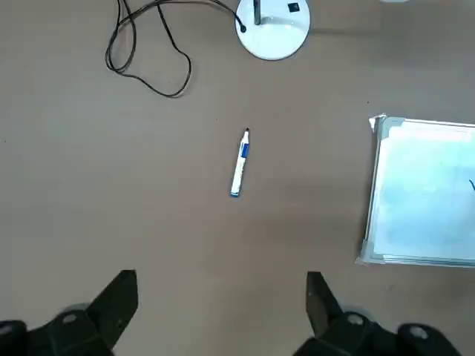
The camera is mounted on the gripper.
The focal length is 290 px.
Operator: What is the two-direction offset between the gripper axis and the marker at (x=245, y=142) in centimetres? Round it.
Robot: In the plane at right angles to the fingers, the tool must move to align with the marker at (x=245, y=142) by 1 cm to the right and 7 cm up.
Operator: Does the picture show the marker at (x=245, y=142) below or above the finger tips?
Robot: The marker at (x=245, y=142) appears above the finger tips in the picture.
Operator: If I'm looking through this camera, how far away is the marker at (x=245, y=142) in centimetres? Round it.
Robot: The distance from the camera to the marker at (x=245, y=142) is 56 cm.
